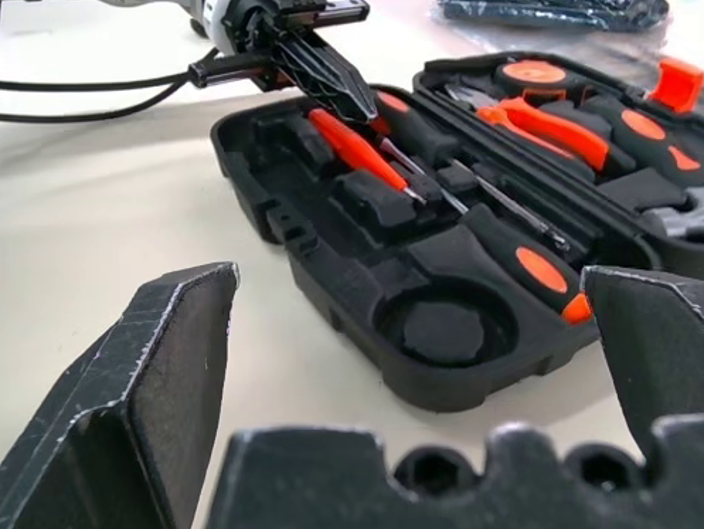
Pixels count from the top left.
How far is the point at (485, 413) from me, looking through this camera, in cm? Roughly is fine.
Looks like 21 cm.

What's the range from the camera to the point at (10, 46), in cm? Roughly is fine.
It's 53 cm away.

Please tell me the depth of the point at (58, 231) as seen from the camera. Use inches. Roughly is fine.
About 12 in from the camera.

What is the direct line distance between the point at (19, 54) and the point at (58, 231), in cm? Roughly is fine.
It's about 30 cm.

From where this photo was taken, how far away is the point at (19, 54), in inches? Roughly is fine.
Maybe 20 in.

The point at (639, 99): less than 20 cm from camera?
no

